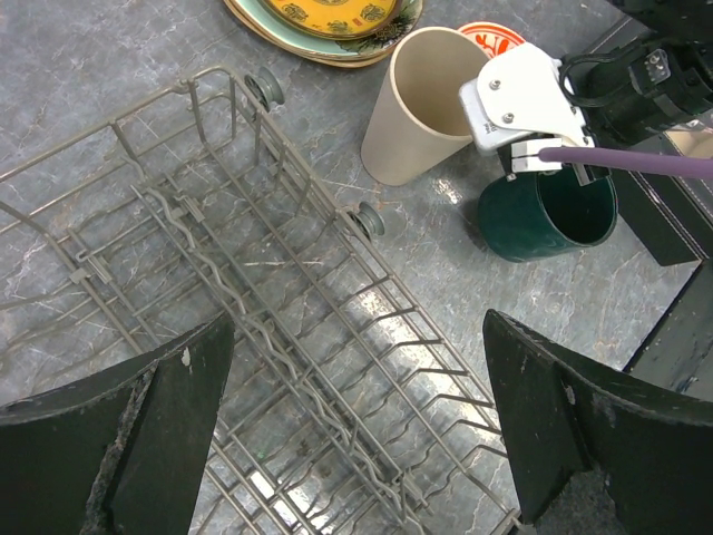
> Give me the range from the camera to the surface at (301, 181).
16 in
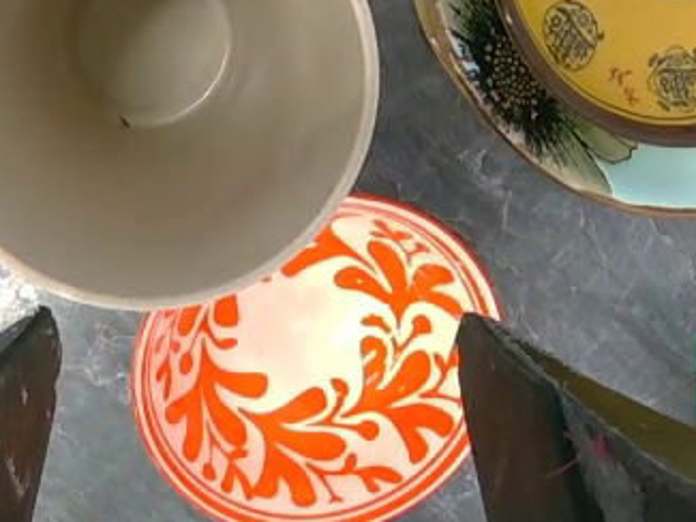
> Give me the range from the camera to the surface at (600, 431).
4 in
